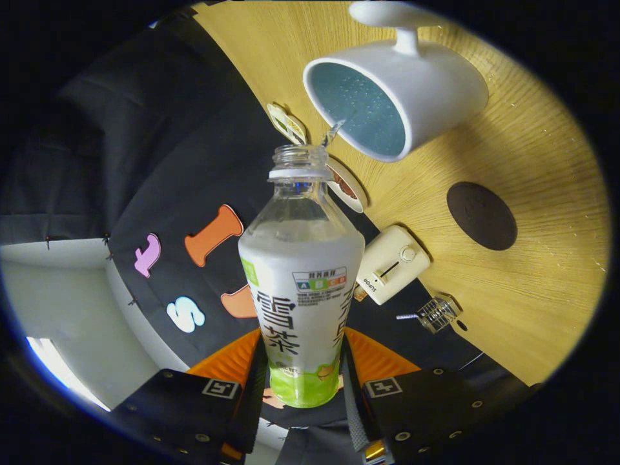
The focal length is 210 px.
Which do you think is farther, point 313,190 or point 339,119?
point 339,119

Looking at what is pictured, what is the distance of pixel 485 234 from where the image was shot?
0.587 ft

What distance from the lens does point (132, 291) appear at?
3.229 feet

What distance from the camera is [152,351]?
1429 mm

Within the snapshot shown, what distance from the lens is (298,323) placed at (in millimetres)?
85

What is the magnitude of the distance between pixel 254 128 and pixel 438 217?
0.860m

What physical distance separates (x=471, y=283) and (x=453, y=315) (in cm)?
17.2

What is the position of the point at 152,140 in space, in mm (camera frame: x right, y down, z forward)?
(-914, -639, 870)

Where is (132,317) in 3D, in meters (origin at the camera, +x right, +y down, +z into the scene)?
(-1.975, 1.058, 1.526)

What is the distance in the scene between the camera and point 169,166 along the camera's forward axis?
0.902 m

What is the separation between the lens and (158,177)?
3.009 ft

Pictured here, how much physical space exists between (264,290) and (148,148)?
138.8 centimetres

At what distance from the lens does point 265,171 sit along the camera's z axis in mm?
785

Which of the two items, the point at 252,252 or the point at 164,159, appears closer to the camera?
the point at 252,252

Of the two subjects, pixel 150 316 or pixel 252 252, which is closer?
pixel 252 252

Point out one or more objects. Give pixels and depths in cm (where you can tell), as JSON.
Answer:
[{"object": "plastic bottle", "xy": [301, 284], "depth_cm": 7.8}, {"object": "wooden table", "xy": [531, 194]}, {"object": "desk", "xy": [544, 284]}, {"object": "white cup", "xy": [401, 97]}, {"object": "small cream appliance", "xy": [391, 263], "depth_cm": 37.2}, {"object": "dark round coaster", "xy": [481, 215], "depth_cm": 16.9}]

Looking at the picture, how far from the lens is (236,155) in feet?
2.683

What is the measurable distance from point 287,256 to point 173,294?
3.605 feet
